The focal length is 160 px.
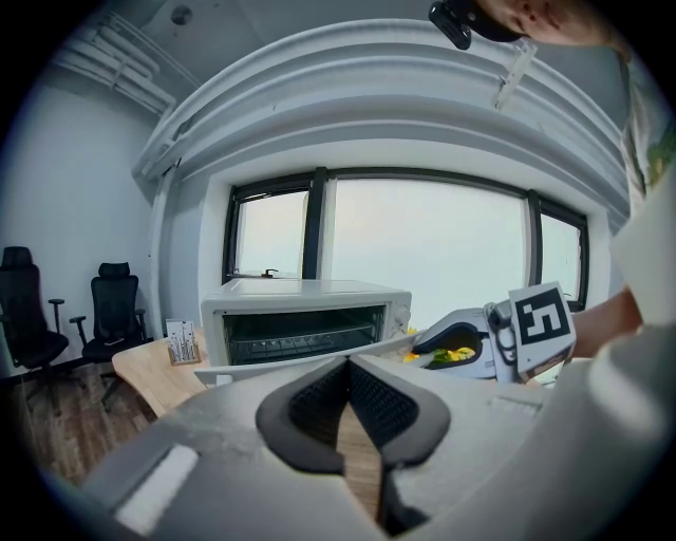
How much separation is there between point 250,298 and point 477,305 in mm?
1219

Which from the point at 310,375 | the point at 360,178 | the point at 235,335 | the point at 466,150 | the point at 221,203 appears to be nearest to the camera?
the point at 310,375

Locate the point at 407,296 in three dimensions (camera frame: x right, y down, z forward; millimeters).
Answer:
(157, 55, 358)

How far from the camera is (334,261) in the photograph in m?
1.10

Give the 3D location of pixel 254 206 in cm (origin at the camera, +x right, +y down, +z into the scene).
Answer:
(-78.0, -60.1, 126.2)

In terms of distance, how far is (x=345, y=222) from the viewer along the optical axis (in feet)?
3.52

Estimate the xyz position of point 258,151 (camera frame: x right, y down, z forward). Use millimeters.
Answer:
(-586, -865, 889)

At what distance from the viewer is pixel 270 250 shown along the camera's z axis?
1.24 meters

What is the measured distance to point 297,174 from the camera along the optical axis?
1.11 metres

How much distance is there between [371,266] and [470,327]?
2.877 ft

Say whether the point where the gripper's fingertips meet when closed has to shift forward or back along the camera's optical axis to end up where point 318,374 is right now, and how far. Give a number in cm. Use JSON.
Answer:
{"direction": "back", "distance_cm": 3.1}

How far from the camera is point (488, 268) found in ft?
2.70

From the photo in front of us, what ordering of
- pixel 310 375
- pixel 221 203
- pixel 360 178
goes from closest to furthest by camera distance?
pixel 310 375
pixel 360 178
pixel 221 203

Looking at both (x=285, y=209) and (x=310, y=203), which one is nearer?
(x=310, y=203)

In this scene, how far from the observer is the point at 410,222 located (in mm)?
963

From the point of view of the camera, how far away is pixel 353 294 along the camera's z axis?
0.29m

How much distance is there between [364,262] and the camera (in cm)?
105.0

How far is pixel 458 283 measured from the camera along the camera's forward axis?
2.888 ft

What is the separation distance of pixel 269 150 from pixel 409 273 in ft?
4.07

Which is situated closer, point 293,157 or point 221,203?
point 293,157

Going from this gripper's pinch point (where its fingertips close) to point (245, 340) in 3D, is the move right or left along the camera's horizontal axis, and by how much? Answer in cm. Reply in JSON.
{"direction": "left", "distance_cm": 17.3}

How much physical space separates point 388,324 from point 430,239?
2.691 feet

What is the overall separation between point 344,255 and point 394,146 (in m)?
0.74

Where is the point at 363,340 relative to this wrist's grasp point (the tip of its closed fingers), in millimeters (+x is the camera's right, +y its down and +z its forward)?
(54, 128, 295)

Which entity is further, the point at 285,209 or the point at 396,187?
the point at 285,209

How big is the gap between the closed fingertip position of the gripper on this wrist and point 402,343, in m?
0.14

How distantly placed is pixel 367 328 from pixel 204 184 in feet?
5.61
